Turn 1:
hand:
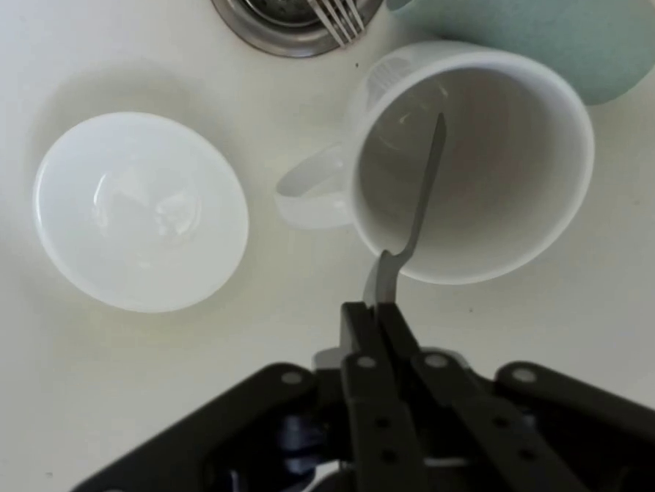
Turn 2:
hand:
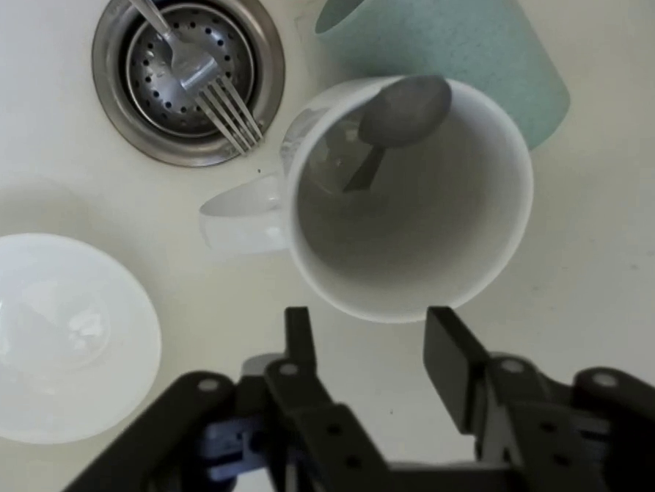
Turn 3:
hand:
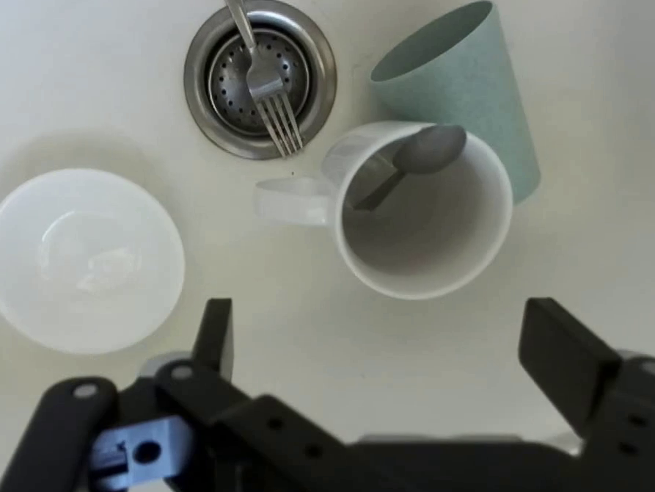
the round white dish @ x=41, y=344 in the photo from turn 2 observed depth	33.2 cm
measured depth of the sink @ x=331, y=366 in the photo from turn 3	47.7 cm
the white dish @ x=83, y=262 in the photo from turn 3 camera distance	39.8 cm
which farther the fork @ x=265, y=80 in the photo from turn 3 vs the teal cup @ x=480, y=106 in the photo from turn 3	the fork
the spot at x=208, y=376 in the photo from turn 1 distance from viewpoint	38.9 cm
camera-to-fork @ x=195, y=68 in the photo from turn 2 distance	32.2 cm
